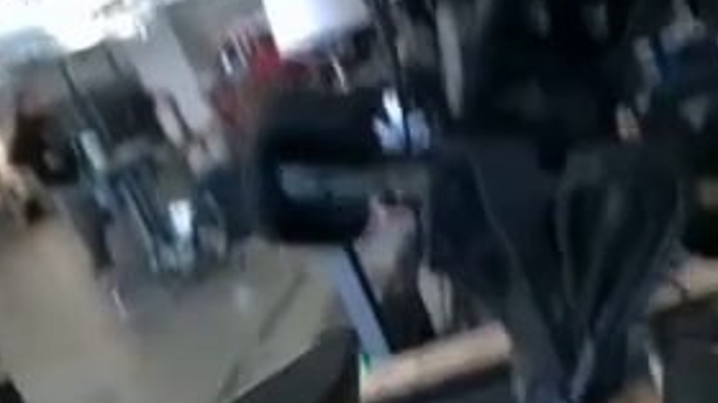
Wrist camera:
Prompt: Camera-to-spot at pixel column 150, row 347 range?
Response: 462 cm

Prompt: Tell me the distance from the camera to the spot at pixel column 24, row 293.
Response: 526 cm

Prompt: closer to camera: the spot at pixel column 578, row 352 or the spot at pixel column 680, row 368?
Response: the spot at pixel column 680, row 368

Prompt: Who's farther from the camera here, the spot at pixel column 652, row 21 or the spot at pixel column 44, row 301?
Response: the spot at pixel column 44, row 301

